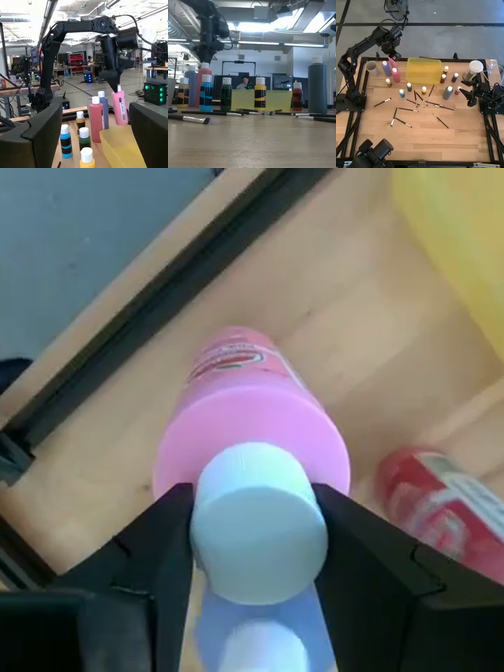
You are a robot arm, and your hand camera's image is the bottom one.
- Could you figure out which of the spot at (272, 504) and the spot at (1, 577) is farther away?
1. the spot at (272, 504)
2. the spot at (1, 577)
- 2.
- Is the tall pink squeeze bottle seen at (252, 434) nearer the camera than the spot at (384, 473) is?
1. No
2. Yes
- 2.
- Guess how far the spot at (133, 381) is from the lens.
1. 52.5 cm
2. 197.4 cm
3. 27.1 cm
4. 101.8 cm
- 3.
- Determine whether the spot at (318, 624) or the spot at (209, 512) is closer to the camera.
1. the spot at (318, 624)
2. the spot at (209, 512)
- 2.
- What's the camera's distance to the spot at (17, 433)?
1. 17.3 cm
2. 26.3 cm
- 2.
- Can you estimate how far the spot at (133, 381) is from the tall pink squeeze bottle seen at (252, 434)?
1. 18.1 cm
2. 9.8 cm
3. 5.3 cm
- 1.
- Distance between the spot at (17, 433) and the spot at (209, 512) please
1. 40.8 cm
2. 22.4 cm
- 2.
